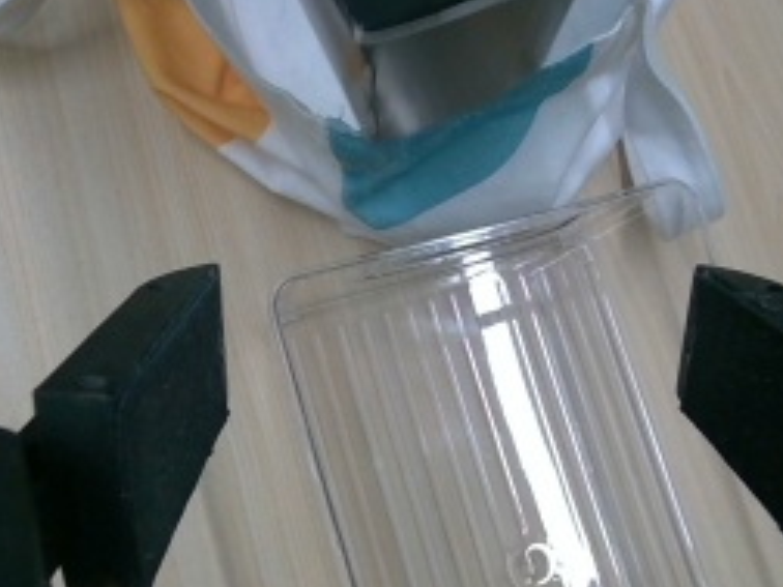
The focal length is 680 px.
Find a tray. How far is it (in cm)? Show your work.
Position in the image: (498, 405)
Edges: (321, 479), (651, 417)
Apparent size = √((651 - 321)² + (479 - 417)²) = 336 px
Actual size ≈ 14.9 cm
Distance = focal length × actual size / apparent size = 680 × 14.9 / 336 = 30.2 cm
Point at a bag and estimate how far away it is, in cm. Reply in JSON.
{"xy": [467, 156], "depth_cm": 24.8}
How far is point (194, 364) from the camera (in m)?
0.08
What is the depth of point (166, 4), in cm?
27.2
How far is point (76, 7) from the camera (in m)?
0.29
